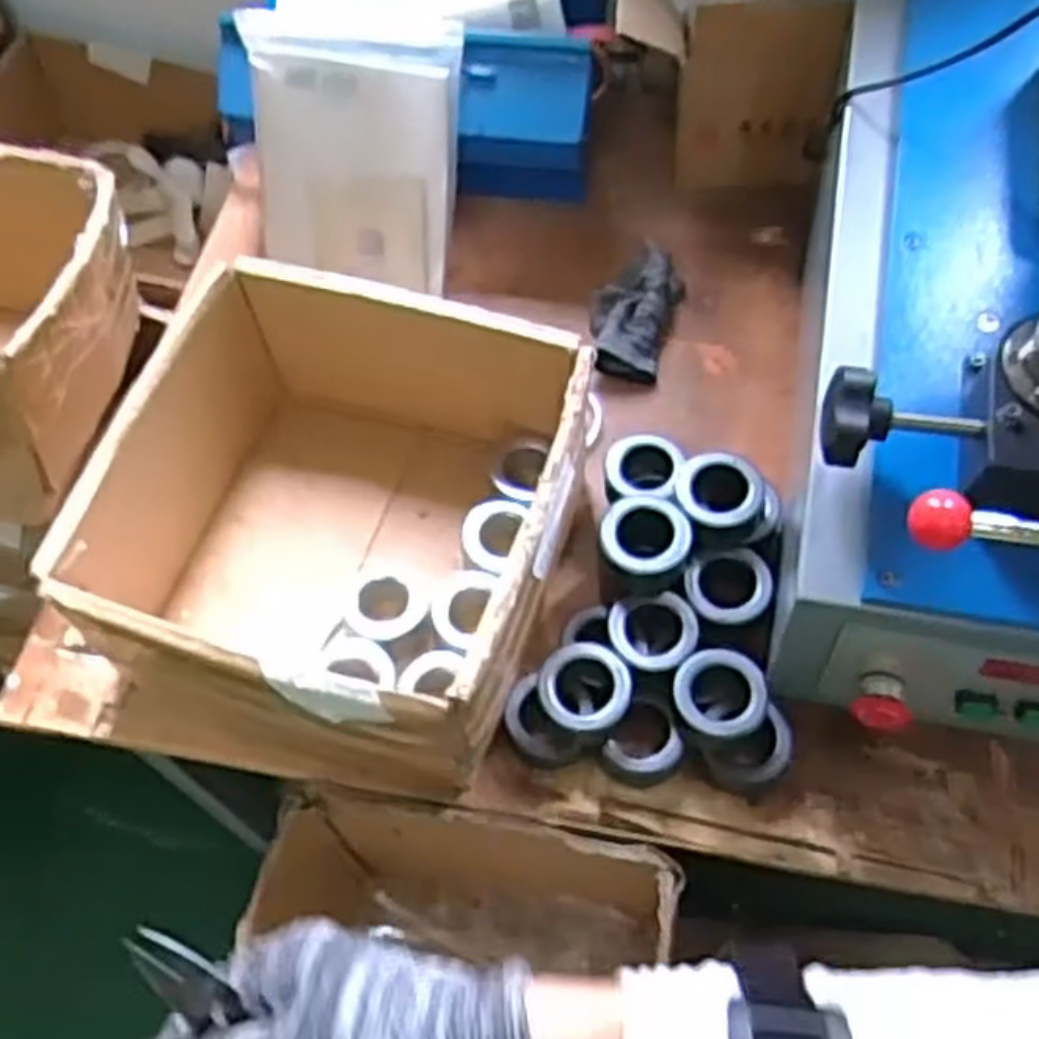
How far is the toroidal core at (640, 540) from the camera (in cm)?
81.1
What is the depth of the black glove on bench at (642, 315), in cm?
101.2
